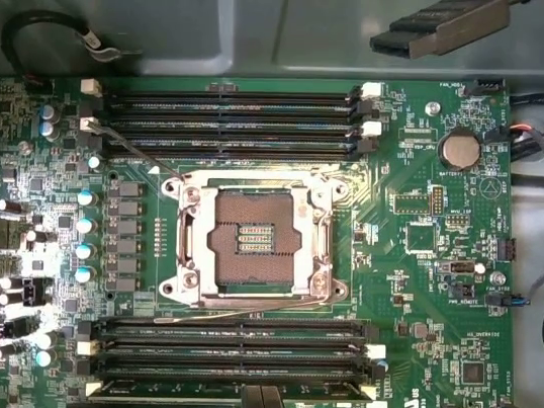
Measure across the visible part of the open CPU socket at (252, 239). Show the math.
Actual size ≈ 8.3 cm
Edge pixels: (177, 239), (331, 239)
Size in the image = 331 − 177 = 154 px
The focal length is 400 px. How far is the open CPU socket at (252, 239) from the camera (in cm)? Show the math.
Distance = focal length × actual size / size in the image = 400 × 8.3 / 154 = 21.6 cm
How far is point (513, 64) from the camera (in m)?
0.20
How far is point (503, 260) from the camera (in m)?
0.22
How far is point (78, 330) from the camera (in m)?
0.20
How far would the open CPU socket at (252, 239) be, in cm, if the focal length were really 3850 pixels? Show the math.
Distance = focal length × actual size / size in the image = 3850 × 8.3 / 154 = 207.5 cm
